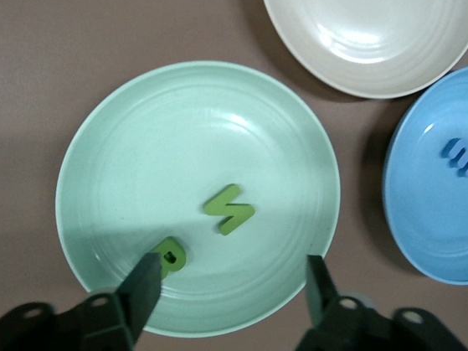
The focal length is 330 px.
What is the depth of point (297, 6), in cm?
23.7
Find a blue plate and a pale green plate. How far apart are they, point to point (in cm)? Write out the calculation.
Blue plate: at (450, 178), depth ≈ 28.3 cm
Pale green plate: at (188, 129), depth ≈ 23.3 cm
Offset across the image ≈ 22.3 cm
Depth offset = 28.3 − 23.3 = 5.0 cm
Straight-line distance = √(offset across the image² + depth offset²) = √(22.3² + 5.0²) = 22.9 cm
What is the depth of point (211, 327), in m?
0.24
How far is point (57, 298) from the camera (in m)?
0.23
